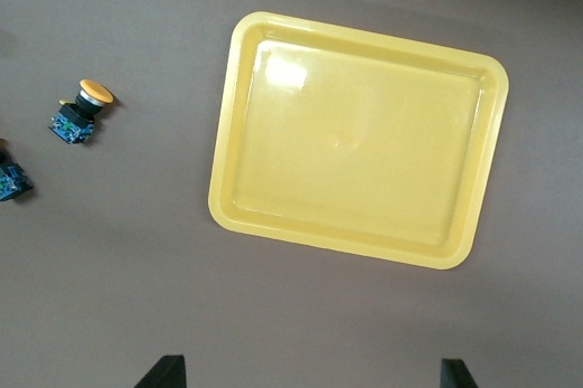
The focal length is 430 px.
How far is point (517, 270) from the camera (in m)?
0.574
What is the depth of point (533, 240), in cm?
56.9
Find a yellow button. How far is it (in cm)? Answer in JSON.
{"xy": [91, 87], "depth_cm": 51.8}
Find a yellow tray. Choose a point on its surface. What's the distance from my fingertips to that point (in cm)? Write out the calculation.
Where the fingertips would meet: pixel (317, 367), depth ≈ 16.4 cm
Yellow tray: pixel (357, 135), depth ≈ 55.1 cm
Ahead = object depth - fingertip depth = 55.1 - 16.4 = 38.7 cm
Right of the fingertips ≈ 2.5 cm
Down from the fingertips ≈ -15.4 cm
Distance = √(ahead² + right² + down²) = √(38.7² + 2.5² + (-15.4)²) = 41.7 cm
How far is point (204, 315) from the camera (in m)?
0.587
